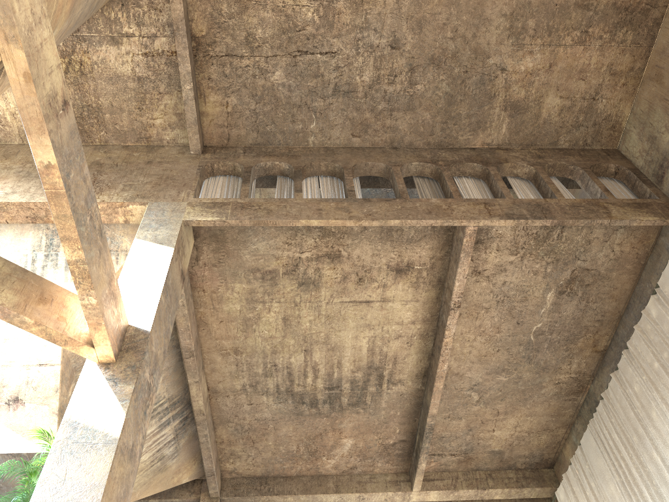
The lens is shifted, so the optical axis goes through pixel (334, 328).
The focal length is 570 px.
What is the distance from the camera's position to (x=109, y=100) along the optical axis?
1012 centimetres

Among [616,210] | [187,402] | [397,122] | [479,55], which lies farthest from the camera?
[187,402]

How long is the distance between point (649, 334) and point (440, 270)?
379 cm

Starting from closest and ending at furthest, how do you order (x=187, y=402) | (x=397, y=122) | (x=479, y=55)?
(x=479, y=55) → (x=397, y=122) → (x=187, y=402)

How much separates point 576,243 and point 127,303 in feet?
24.5

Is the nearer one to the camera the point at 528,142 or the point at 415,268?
the point at 415,268

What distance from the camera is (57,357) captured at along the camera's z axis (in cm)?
870

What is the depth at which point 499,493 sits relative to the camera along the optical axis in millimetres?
13864

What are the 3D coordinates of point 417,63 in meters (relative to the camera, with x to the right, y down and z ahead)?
(1.45, -4.63, 10.00)

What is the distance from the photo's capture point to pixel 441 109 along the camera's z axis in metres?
10.5

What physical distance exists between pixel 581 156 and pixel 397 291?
4.42m

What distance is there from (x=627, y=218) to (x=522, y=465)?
7.14 metres

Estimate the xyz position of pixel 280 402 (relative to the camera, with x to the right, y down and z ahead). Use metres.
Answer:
(-1.14, 1.56, 12.16)

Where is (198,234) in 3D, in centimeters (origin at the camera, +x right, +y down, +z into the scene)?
(-224, -154, 945)

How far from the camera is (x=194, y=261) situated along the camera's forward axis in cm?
977

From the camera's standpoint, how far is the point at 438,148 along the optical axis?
36.1 feet

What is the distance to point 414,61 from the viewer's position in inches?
393

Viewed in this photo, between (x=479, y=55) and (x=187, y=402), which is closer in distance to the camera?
(x=479, y=55)

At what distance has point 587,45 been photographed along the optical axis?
9.97 meters

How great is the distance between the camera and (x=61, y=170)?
192 inches

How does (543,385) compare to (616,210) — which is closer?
(616,210)

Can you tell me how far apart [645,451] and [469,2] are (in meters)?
8.24

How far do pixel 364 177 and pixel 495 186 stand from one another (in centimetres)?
255
